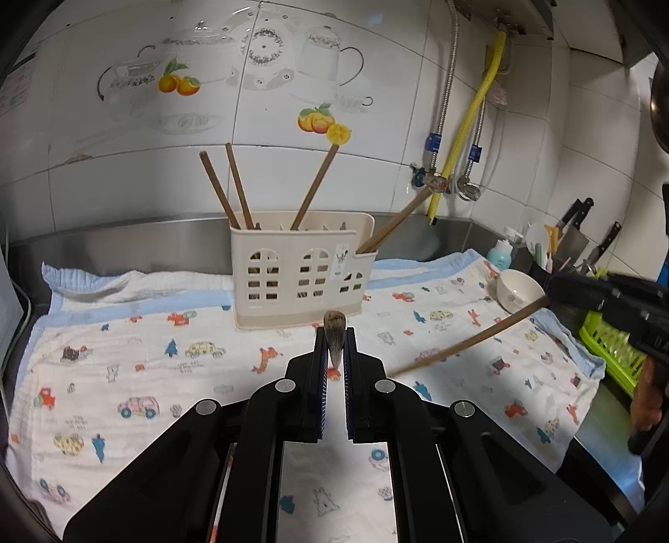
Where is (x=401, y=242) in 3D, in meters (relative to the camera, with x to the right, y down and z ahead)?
(0.145, -0.063, 0.566)

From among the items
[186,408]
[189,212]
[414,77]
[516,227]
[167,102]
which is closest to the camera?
[186,408]

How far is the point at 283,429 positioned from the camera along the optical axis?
0.067m

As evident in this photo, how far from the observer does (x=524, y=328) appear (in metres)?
0.433

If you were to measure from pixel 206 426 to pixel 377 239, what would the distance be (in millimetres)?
285

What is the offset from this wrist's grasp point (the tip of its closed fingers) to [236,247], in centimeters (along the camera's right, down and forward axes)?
(-10.9, -6.0, 13.4)

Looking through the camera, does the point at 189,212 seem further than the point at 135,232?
Yes

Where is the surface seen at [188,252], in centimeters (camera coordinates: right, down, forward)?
(-22.7, -2.7, 34.8)

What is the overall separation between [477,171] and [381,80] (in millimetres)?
394

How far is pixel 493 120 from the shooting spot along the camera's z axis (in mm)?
538

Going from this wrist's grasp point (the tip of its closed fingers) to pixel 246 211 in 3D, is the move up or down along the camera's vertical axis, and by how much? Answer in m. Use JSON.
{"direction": "up", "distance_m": 0.107}

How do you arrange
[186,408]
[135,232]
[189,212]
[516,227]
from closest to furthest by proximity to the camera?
[186,408] < [135,232] < [189,212] < [516,227]

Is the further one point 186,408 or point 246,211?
point 246,211

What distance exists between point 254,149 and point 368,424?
388 millimetres

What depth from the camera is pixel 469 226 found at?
66.9cm

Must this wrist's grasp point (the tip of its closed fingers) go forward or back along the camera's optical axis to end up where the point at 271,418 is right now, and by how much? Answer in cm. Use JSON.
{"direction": "back", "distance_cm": 6.6}

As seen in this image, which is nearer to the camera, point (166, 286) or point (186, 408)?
point (186, 408)

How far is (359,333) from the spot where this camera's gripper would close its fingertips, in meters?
0.238

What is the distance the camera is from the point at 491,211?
625 millimetres

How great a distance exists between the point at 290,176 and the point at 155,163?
0.725 ft

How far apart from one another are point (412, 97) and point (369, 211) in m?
0.257

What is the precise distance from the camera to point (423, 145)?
486 millimetres

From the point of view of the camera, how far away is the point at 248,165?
1.176ft

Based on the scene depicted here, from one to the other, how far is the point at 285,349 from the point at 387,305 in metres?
0.197

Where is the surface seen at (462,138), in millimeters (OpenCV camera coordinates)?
(275, -289, 464)

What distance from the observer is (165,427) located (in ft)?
0.574

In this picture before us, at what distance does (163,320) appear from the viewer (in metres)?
0.294
